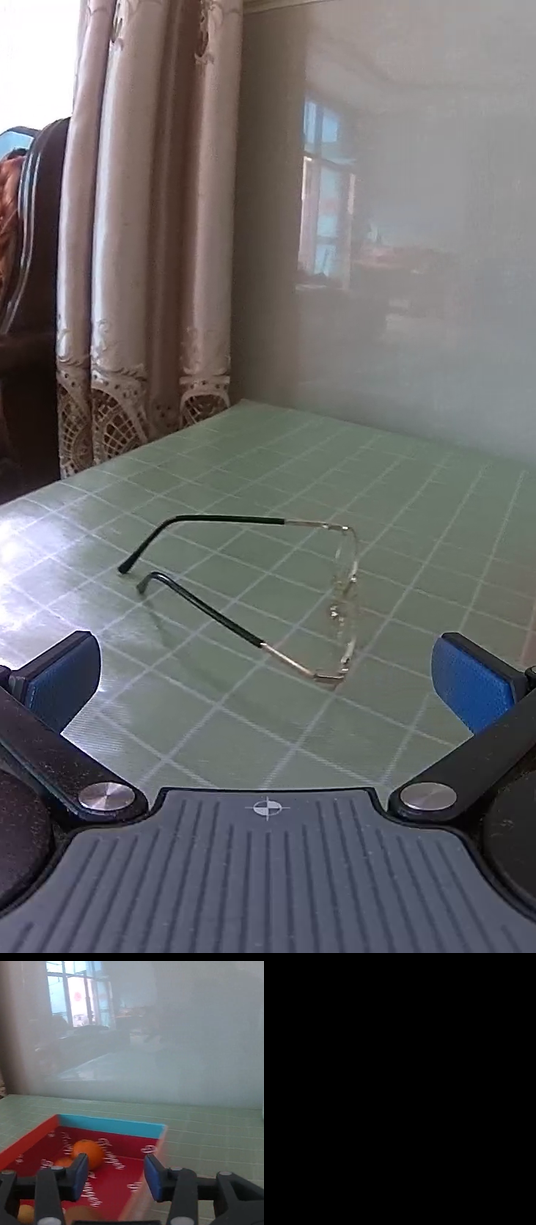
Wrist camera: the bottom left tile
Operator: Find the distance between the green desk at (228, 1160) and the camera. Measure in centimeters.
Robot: 27.1 centimeters
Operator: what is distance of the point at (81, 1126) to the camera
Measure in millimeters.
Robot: 311 millimeters
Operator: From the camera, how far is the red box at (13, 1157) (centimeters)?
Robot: 23.9 centimeters
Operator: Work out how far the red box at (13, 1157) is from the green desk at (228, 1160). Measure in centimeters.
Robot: 27.5 centimeters
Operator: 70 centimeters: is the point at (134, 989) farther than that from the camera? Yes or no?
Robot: No
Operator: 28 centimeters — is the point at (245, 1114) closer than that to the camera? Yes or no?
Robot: No
